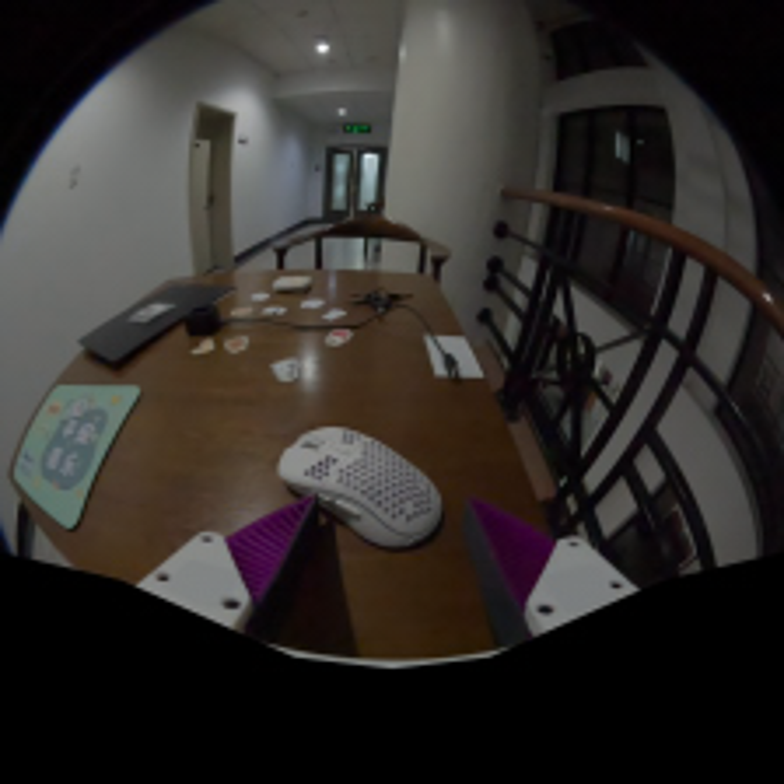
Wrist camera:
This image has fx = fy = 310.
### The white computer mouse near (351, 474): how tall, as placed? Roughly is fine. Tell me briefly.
I'd say 39 mm.

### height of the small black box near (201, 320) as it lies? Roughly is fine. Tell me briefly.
Its top is 31 mm up.

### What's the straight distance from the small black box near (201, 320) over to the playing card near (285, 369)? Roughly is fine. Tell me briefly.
The distance is about 183 mm.

